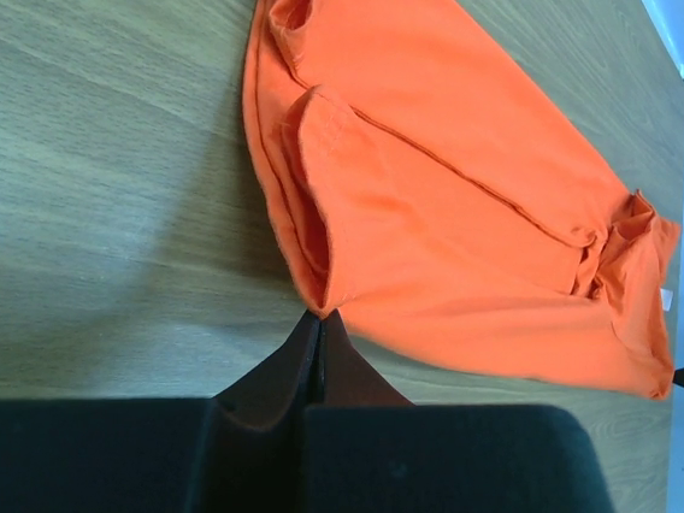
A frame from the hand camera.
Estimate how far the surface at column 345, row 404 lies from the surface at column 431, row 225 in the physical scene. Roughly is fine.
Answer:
The distance is about 0.21 m.
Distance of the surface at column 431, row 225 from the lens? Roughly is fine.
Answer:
The surface at column 431, row 225 sits about 0.28 m away.
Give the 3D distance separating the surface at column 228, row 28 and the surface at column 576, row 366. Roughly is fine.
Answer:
I'd say 0.39 m.
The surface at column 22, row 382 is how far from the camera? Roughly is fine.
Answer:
0.15 m or so.
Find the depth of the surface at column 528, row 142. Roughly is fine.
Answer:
Roughly 0.36 m from the viewpoint.
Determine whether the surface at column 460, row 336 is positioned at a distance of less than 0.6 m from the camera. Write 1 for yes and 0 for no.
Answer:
1
